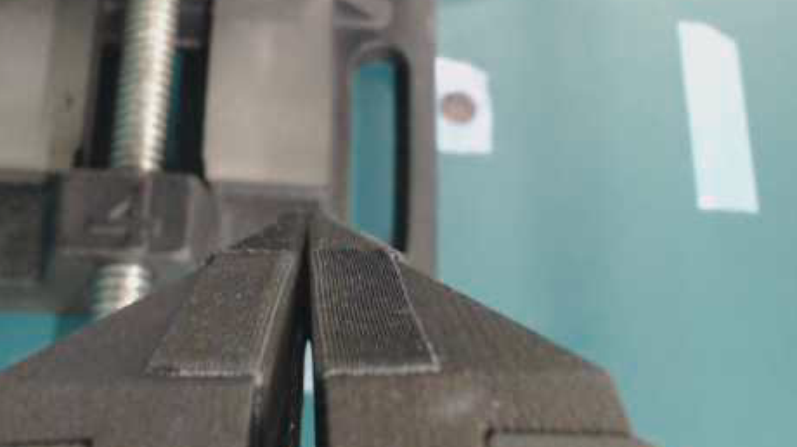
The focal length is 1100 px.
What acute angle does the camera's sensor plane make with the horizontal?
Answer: 21°
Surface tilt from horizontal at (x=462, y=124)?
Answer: 1°
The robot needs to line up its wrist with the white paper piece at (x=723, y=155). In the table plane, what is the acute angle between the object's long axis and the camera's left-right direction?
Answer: 89°
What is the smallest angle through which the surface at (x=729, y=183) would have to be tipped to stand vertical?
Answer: 90°
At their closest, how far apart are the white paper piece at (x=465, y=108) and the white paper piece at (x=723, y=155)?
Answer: 2.3 inches
